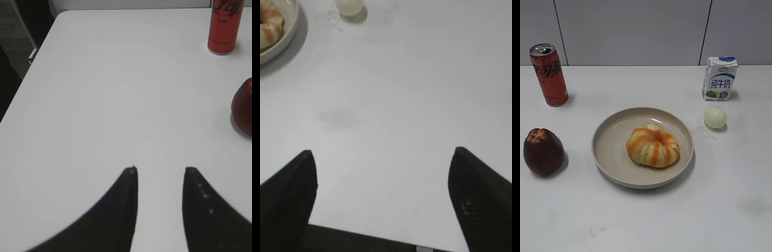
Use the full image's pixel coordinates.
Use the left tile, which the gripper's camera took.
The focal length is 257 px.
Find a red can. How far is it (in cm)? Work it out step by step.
Pixel: (225, 26)
Opposite edges: (210, 24), (238, 28)
Size in the image = √((238 − 210)² + (28 − 24)²) = 28 px
True size ≈ 5.2 cm
Depth = focal length × true size / size in the image = 257 × 5.2 / 28 = 47.7 cm
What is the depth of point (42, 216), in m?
0.319
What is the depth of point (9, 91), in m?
1.036
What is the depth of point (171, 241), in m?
0.301
